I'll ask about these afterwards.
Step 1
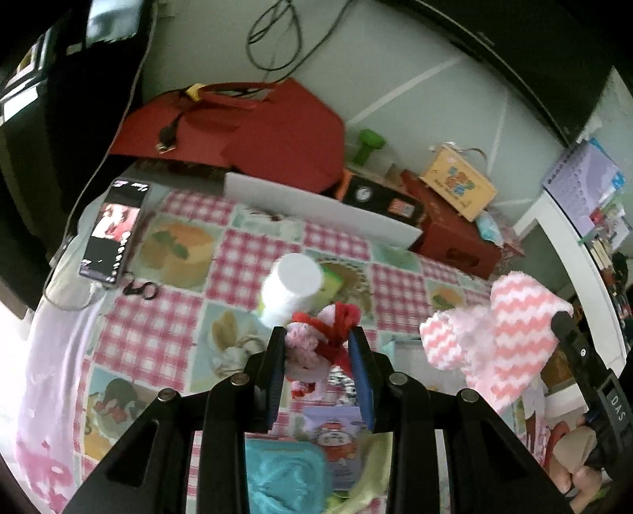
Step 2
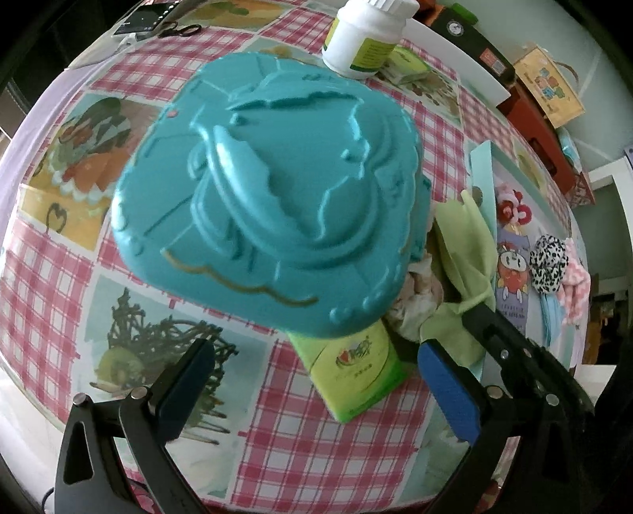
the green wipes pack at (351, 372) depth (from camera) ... 11 cm.
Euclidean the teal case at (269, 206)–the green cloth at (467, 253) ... 15 cm.
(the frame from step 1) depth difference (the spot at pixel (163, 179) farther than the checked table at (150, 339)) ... 24 cm.
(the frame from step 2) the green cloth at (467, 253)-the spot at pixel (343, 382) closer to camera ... The spot at pixel (343, 382).
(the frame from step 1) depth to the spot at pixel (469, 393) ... 6 cm.
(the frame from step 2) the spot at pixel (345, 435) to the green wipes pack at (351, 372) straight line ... 6 cm.
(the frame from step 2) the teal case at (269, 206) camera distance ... 4 cm.
